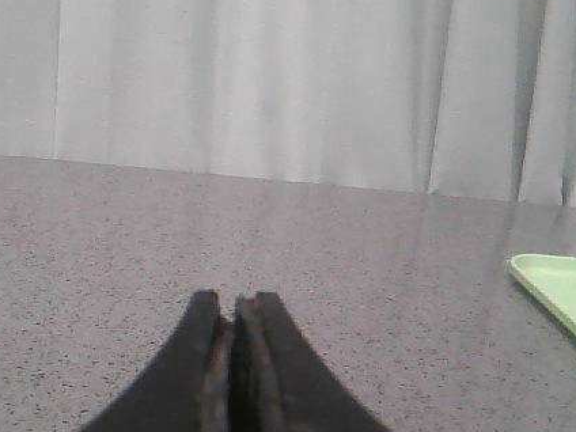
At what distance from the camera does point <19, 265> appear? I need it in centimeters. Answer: 45.5 centimeters
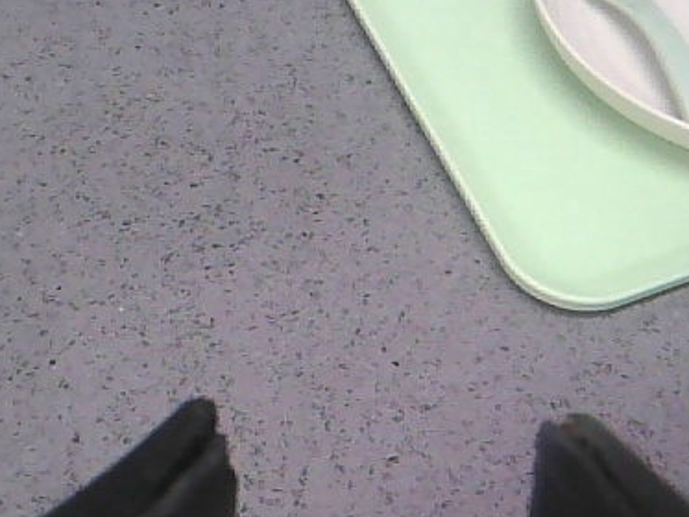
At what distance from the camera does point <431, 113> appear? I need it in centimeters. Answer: 40.3 centimeters
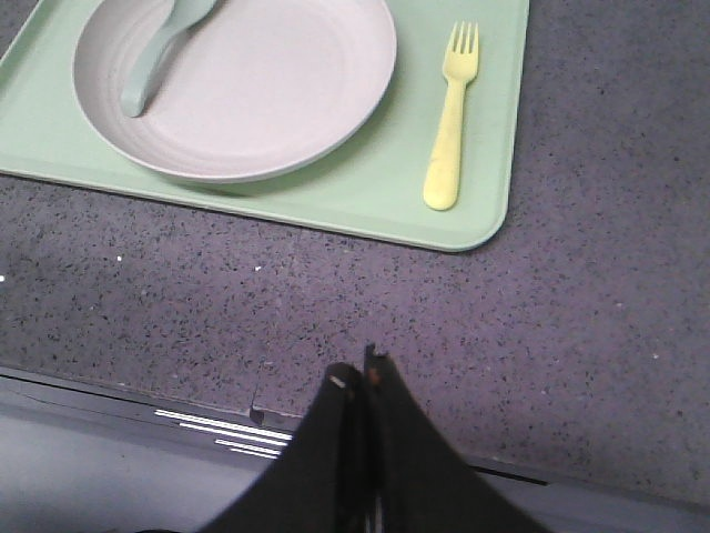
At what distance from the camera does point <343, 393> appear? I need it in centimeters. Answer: 9.6 centimeters
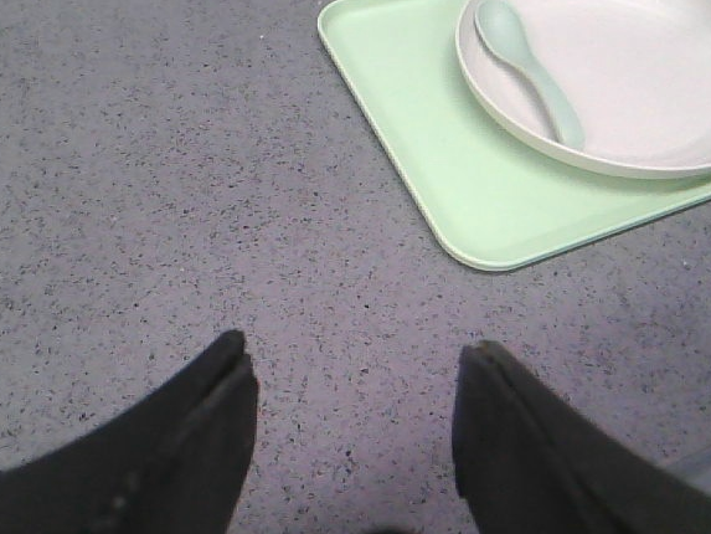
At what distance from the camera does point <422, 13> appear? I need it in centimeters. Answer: 47.9 centimeters
